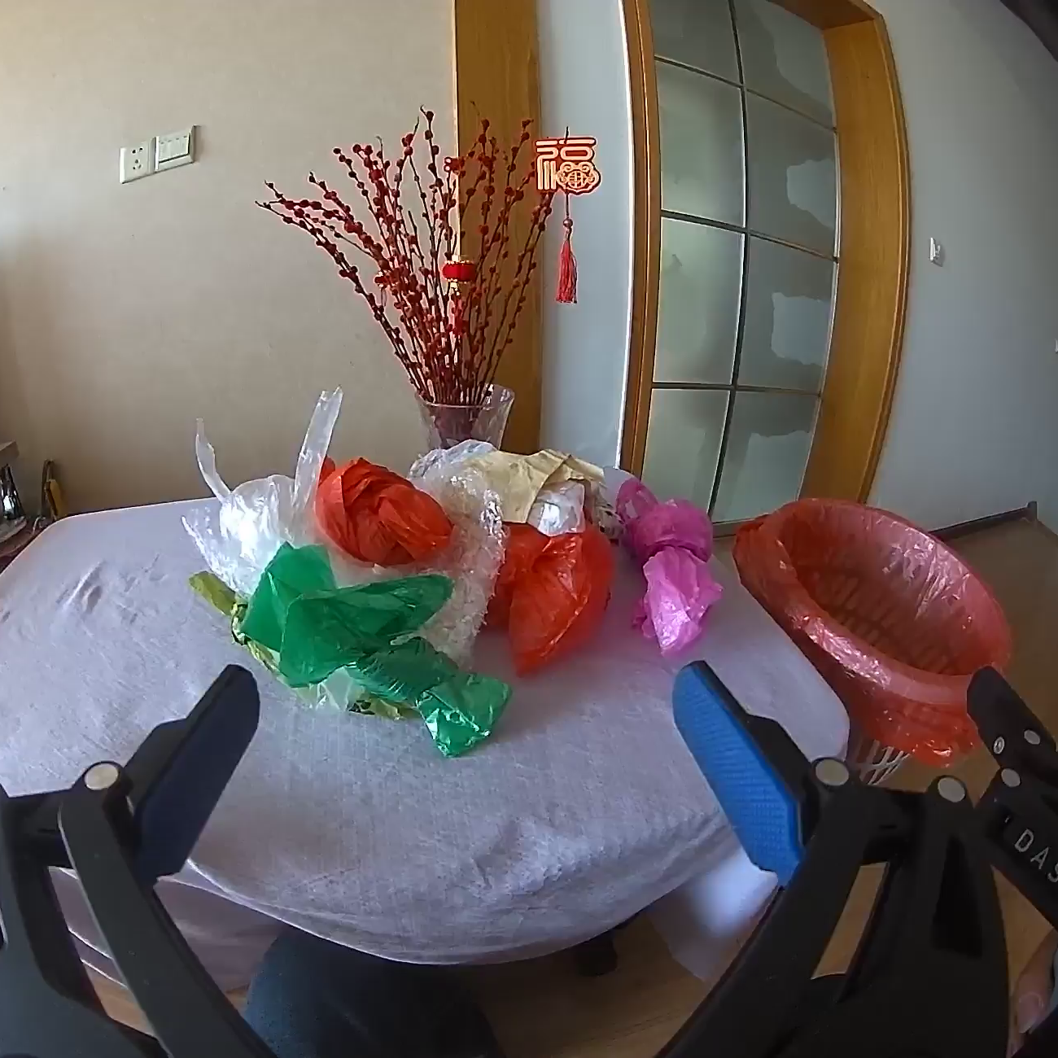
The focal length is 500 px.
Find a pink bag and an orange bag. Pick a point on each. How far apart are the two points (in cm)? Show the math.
Pink bag: pixel (668, 538), depth ≈ 31.6 cm
Orange bag: pixel (374, 516), depth ≈ 28.6 cm
Difference in the image plane ≈ 18.8 cm
Depth difference = 31.6 − 28.6 = 3.0 cm
Straight-line distance = √(difference in the image plane² + depth difference²) = √(18.8² + 3.0²) = 19.0 cm
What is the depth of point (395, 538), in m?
0.281
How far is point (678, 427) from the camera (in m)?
1.428
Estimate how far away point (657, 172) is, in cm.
77.3
